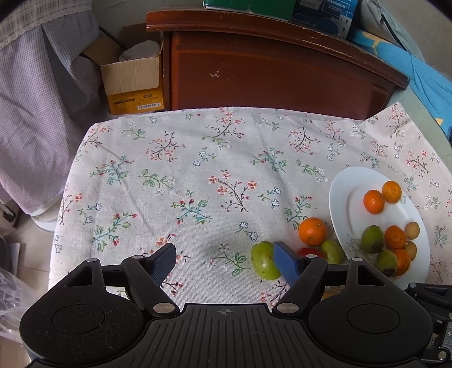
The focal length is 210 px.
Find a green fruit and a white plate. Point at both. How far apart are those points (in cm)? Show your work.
Green fruit: pixel (262, 262), depth ≈ 17.0 cm
White plate: pixel (352, 183), depth ≈ 26.3 cm
Difference in the image plane ≈ 16.6 cm
Depth difference = 26.3 − 17.0 = 9.3 cm
Distance = √(difference in the image plane² + depth difference²) = √(16.6² + 9.3²) = 19.0 cm
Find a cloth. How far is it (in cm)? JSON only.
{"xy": [214, 183], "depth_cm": 24.3}
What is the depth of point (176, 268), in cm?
17.9
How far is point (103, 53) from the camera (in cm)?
35.3
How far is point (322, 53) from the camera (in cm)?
24.8
